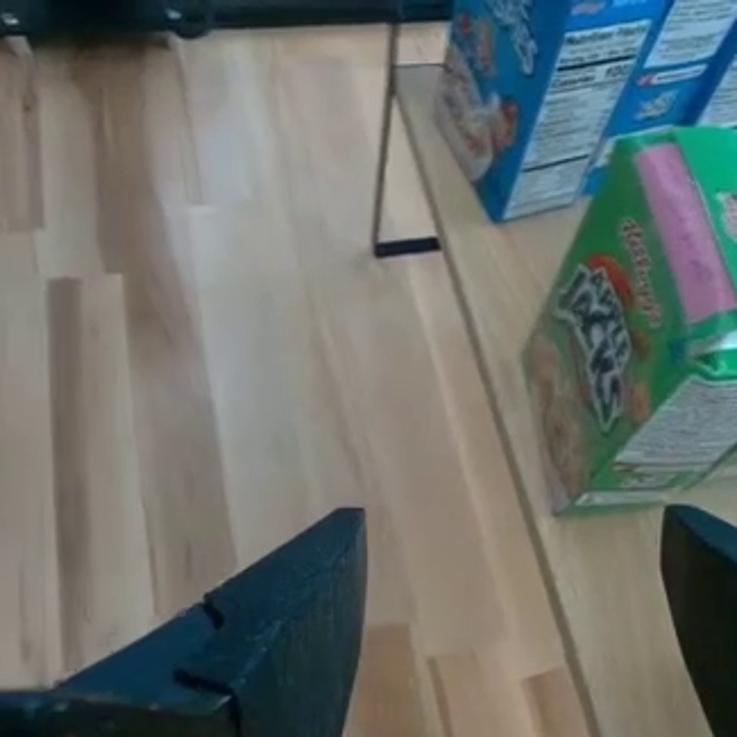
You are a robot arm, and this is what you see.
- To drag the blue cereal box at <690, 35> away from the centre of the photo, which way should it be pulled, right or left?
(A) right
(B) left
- (A) right
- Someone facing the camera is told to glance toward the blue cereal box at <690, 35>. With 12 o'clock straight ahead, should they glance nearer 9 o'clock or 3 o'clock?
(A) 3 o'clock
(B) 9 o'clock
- (B) 9 o'clock
